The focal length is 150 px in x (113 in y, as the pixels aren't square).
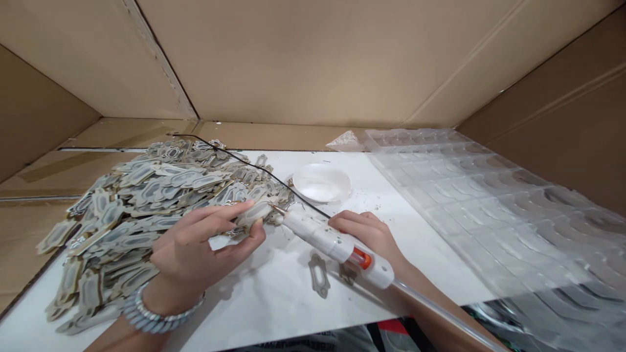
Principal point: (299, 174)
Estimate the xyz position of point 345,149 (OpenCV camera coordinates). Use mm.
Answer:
(135, -98, 448)

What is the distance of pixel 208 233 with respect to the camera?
0.11 metres

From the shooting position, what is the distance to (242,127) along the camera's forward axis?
1.566 feet

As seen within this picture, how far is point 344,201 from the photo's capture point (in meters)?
0.32

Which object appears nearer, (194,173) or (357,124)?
(194,173)

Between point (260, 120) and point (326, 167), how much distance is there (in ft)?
1.00

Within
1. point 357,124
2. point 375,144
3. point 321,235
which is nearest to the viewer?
point 321,235

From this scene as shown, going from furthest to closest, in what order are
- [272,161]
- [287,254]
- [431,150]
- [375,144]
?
[431,150]
[375,144]
[272,161]
[287,254]

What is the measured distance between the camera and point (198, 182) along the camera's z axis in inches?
8.70

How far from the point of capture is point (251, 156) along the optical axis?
38.6cm

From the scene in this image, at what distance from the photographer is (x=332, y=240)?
0.14 metres

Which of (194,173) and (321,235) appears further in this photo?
(194,173)

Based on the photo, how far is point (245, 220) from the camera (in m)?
0.16

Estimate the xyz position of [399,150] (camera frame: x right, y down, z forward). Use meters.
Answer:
(0.285, -0.092, 0.434)

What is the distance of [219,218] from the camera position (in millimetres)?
116

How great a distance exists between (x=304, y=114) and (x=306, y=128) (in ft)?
0.18

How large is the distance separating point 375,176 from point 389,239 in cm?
25.0

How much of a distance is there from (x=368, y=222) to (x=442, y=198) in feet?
0.94

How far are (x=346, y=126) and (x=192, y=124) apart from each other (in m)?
0.49

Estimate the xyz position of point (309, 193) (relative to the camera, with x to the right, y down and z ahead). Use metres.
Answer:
(0.021, 0.049, 0.297)

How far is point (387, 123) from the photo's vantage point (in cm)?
55.8

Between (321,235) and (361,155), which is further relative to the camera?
(361,155)

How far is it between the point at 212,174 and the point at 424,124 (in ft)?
2.35
